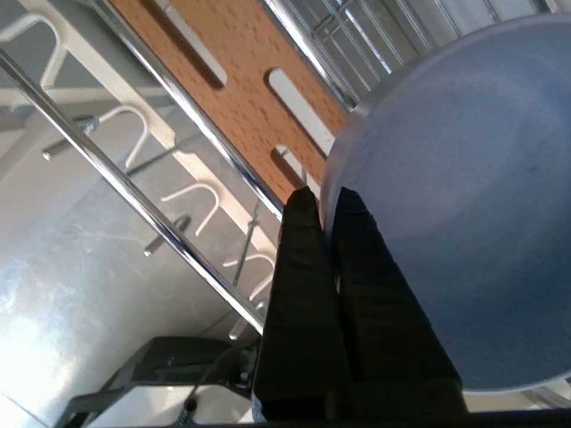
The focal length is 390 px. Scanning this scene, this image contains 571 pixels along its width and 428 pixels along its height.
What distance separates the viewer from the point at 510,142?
148 mm

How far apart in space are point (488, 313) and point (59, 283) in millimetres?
943

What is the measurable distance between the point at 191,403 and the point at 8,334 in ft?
1.97

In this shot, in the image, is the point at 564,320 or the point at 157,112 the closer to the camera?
the point at 564,320

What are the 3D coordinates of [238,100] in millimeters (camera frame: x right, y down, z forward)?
(-20, -49, 167)

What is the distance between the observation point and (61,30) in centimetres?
23.5

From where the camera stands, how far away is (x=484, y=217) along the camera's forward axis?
0.534 ft

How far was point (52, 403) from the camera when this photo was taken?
1.02 m

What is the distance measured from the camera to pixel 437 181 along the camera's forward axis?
15.7 centimetres

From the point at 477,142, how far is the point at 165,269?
0.79 m

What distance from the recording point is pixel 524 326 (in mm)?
149

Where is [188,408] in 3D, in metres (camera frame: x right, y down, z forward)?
(-0.162, 0.325, 0.642)

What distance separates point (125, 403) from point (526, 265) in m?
0.70

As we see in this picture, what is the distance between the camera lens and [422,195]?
0.16m

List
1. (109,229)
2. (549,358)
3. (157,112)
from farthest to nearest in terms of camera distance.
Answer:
1. (109,229)
2. (157,112)
3. (549,358)

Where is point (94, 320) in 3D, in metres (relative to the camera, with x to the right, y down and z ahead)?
(-0.447, 0.248, 0.908)

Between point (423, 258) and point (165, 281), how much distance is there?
77.2cm

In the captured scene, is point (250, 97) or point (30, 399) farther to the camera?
point (30, 399)

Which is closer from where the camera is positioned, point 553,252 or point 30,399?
point 553,252

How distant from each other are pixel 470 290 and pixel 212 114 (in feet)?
0.44

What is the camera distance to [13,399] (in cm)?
101.9

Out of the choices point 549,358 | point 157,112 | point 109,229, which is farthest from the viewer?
point 109,229

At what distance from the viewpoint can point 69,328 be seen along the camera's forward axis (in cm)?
92.2
